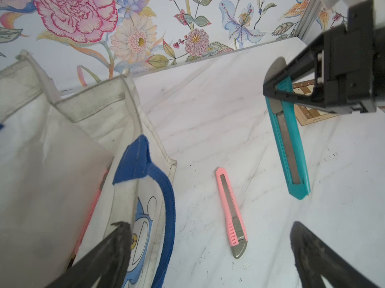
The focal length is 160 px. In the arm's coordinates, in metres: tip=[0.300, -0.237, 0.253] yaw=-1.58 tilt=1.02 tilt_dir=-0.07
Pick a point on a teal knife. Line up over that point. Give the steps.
Teal knife: pixel (289, 149)
Where the gripper would land: (200, 241)
Error right in the image ≈ 0.100 m
Error up in the image ≈ 0.086 m
Image right, in the arm's axes = (cos(yaw), sin(yaw)) = (cos(-1.58), sin(-1.58)) = (-0.009, -1.000)
Image up, in the arm's axes = (-sin(yaw), cos(yaw)) = (1.000, -0.009)
Move = error right × image right + error up × image up = 0.100 × (-0.009, -1.000) + 0.086 × (1.000, -0.009) = (0.085, -0.101) m
Goal = tip + move = (0.300, -0.237) + (0.085, -0.101) = (0.385, -0.338) m
Length of the move = √(0.085² + (-0.101)²) = 0.132 m
Lined up before the move (within 0.02 m)? 0.132 ≥ 0.02, so no
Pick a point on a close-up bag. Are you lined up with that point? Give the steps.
Close-up bag: pixel (33, 186)
Where the gripper would land: (200, 241)
Error right in the image ≈ -0.209 m
Error up in the image ≈ 0.052 m
Image right, in the arm's axes = (cos(yaw), sin(yaw)) = (cos(-1.58), sin(-1.58)) = (-0.009, -1.000)
Image up, in the arm's axes = (-sin(yaw), cos(yaw)) = (1.000, -0.009)
Move = error right × image right + error up × image up = -0.209 × (-0.009, -1.000) + 0.052 × (1.000, -0.009) = (0.054, 0.209) m
Goal = tip + move = (0.300, -0.237) + (0.054, 0.209) = (0.354, -0.028) m
Length of the move = √(0.054² + 0.209²) = 0.216 m
Lined up (within 0.02 m)? 0.216 ≥ 0.02, so no
